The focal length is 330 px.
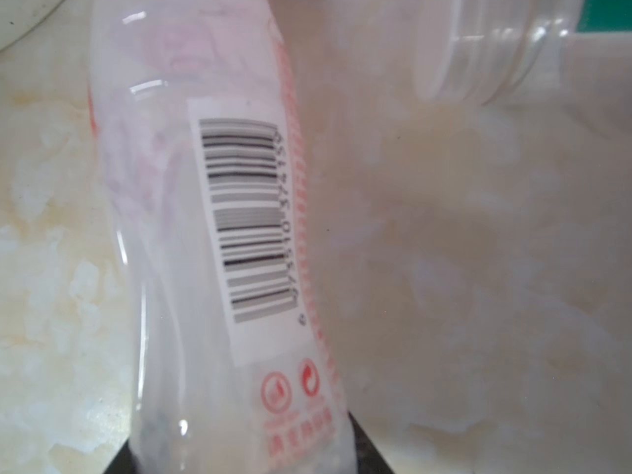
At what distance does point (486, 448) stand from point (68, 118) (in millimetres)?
215

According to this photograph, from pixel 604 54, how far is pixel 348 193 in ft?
0.25

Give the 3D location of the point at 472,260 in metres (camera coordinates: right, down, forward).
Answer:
(0.056, 0.008, 0.139)

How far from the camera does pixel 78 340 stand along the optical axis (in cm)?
13.0

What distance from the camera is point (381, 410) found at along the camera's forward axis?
134 mm

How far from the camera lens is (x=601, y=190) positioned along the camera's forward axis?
14.3 centimetres

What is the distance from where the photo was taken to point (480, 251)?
14.0 centimetres

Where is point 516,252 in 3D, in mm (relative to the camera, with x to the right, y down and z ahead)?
(71, 5, 140)

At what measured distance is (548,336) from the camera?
0.454 ft

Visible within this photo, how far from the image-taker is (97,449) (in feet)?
0.42

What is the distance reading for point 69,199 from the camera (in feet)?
0.44

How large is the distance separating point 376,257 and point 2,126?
0.612ft

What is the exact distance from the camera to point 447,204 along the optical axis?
141 mm

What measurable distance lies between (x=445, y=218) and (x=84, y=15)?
0.19 metres

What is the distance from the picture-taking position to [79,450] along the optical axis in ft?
0.41

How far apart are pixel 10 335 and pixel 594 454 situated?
23.5 cm

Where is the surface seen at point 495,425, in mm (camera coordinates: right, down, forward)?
(62, 63, 135)

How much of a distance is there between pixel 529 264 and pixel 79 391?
0.615 feet
